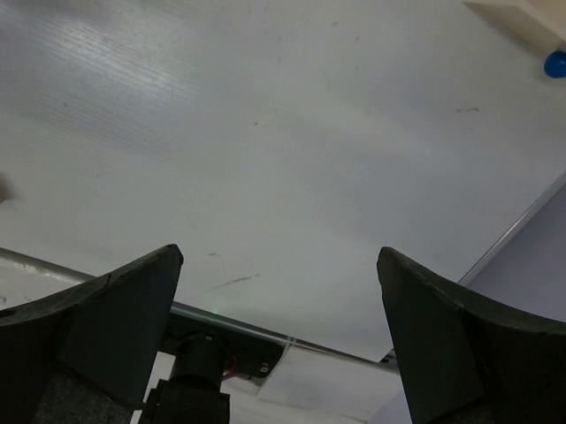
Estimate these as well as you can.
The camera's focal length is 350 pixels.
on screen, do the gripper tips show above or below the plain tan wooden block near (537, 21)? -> below
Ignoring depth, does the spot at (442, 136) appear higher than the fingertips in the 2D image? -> yes
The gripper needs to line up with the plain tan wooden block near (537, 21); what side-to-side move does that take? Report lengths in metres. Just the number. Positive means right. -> +0.143
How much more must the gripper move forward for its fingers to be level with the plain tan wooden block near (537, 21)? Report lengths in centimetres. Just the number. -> 12.4
